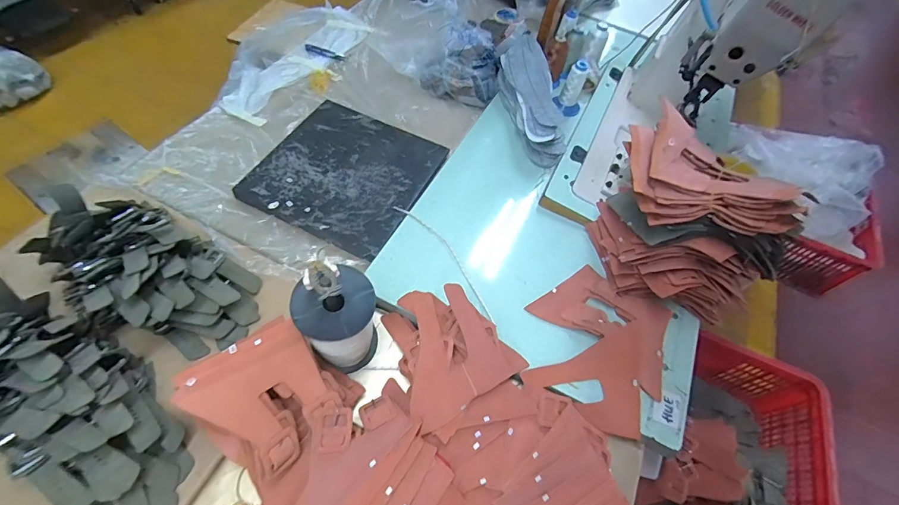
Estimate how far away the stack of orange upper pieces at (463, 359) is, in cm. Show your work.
Edges: (402, 296), (475, 399)
True size ≈ 18.4 cm
Apparent size = sqrt((475 - 402)^2 + (399 - 296)^2) = 126 px
Focal length ≈ 410 px
Distance from the camera = focal length * true size / apparent size = 410 * 18.4 / 126 = 59.9 cm
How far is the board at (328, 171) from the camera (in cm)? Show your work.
Edges: (233, 194), (449, 150)
True size ≈ 43.5 cm
Apparent size = sqrt((449 - 233)^2 + (194 - 150)^2) = 220 px
Distance from the camera = focal length * true size / apparent size = 410 * 43.5 / 220 = 81.1 cm
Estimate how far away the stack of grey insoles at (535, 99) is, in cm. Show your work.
Edges: (511, 35), (550, 167)
True size ≈ 30.5 cm
Apparent size = sqrt((550 - 511)^2 + (167 - 35)^2) = 138 px
Distance from the camera = focal length * true size / apparent size = 410 * 30.5 / 138 = 90.6 cm
